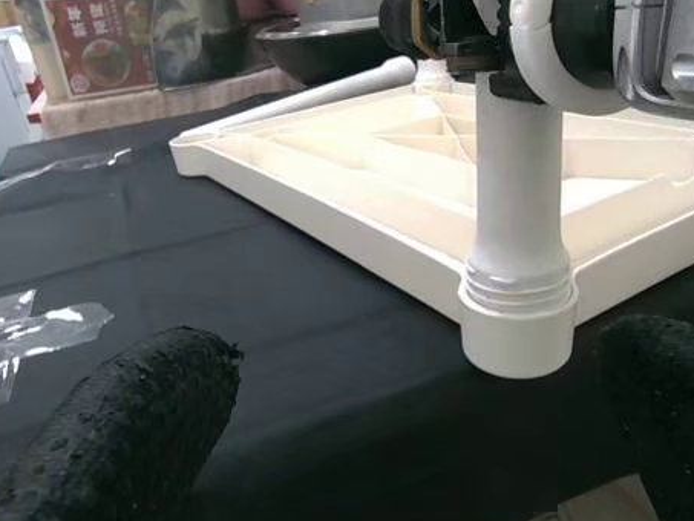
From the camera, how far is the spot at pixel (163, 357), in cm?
8.2 cm
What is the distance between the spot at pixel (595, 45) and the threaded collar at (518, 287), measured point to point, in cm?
11.8 cm
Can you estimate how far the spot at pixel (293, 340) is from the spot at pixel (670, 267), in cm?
21.7 cm
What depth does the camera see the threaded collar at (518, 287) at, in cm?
27.1 cm
